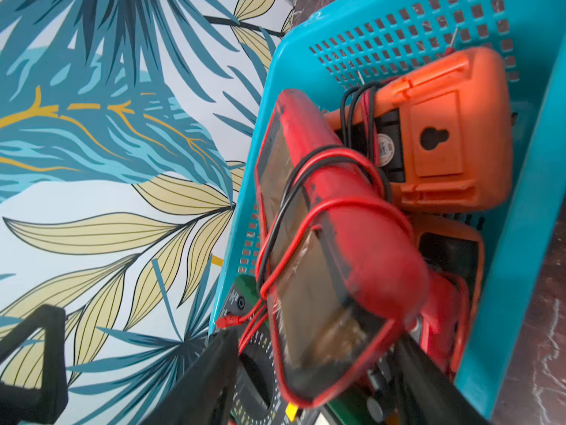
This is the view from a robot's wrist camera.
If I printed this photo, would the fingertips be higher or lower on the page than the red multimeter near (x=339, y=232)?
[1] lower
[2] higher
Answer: [1]
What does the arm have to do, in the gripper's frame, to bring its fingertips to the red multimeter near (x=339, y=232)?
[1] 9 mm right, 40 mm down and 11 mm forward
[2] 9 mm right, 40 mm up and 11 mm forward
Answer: [2]
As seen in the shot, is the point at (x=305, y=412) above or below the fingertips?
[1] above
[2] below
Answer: [2]
